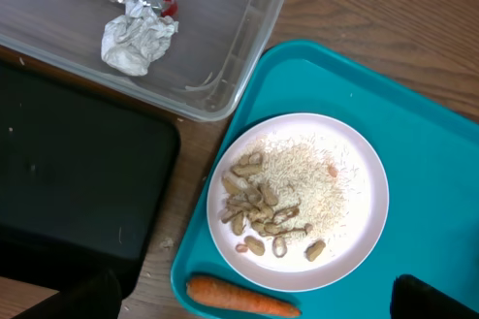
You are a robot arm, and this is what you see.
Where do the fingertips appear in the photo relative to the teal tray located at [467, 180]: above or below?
Below.
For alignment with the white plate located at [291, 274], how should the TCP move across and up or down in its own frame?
Right 3.8 centimetres; down 17.5 centimetres.
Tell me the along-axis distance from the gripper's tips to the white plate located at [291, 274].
18.9 centimetres.
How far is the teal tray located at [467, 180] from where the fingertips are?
35.4 centimetres.
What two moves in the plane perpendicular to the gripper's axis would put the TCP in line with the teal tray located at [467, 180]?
Right 23.9 centimetres; down 8.9 centimetres.
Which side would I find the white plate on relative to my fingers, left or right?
Right.
